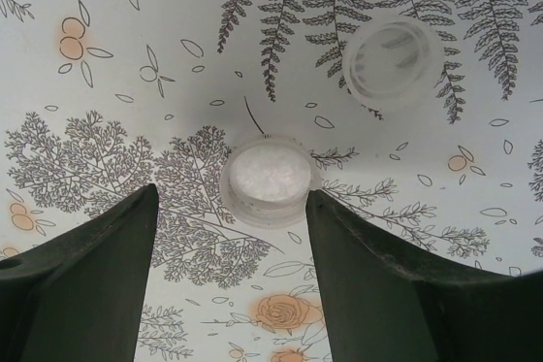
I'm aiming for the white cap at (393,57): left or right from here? right
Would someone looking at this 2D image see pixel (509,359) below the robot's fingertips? yes
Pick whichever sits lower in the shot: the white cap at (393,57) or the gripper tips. the gripper tips
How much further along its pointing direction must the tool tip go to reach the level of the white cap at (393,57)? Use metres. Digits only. 0.035
